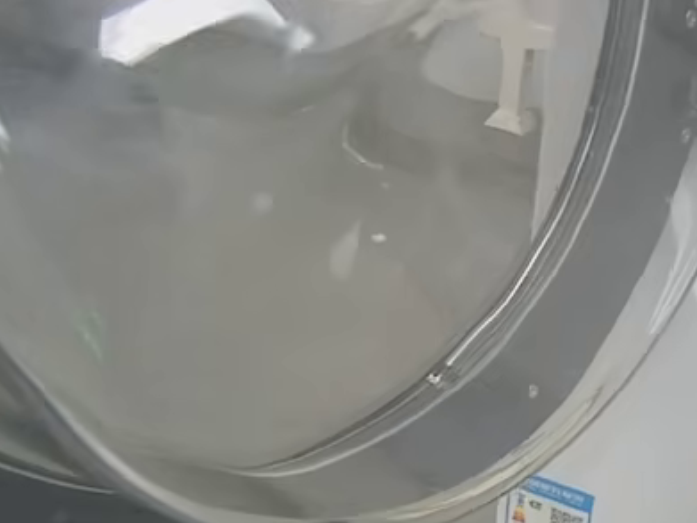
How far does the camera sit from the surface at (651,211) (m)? 0.318 meters.
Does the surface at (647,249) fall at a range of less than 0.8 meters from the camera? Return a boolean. True
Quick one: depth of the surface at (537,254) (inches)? 13.6 inches.
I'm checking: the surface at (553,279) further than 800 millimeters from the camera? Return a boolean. False
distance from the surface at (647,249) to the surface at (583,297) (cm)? 3.2 centimeters.
